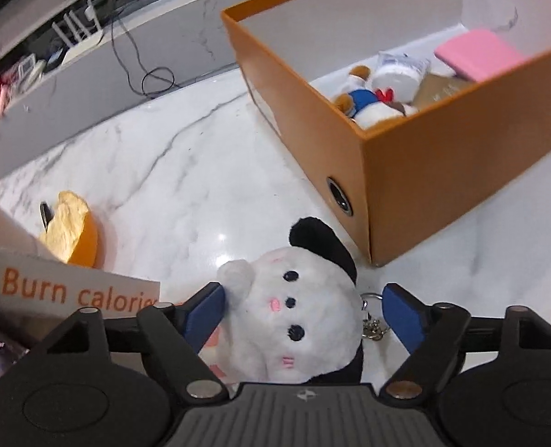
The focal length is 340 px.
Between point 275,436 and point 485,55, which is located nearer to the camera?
point 275,436

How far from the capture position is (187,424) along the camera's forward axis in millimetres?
53

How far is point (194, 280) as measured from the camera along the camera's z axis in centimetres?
28.3

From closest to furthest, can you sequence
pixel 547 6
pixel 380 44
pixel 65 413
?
1. pixel 65 413
2. pixel 547 6
3. pixel 380 44

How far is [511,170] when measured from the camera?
8.49 inches

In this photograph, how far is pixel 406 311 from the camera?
0.363 feet

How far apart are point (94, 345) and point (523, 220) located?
0.270 m

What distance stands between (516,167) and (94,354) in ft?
0.930

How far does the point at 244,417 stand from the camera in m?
0.056

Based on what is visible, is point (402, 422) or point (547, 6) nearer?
point (402, 422)

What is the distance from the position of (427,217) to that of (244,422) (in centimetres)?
19.2

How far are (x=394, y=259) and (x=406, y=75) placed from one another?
0.167 meters

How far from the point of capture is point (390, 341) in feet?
0.667

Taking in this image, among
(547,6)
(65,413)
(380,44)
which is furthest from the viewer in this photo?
(380,44)

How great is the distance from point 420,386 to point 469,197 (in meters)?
0.195

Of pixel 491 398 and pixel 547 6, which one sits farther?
pixel 547 6

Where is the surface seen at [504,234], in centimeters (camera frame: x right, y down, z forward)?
(16.6, 0.9, 20.9)

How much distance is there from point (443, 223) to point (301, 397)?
0.204 m

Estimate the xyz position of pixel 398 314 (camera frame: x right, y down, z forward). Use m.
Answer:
(0.044, 0.034, 0.116)

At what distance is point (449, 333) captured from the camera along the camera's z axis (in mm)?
79

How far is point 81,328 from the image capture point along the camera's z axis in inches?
3.30

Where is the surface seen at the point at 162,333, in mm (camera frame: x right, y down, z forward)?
(-31, 30, 86)

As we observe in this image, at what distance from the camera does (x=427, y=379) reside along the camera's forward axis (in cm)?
6.3
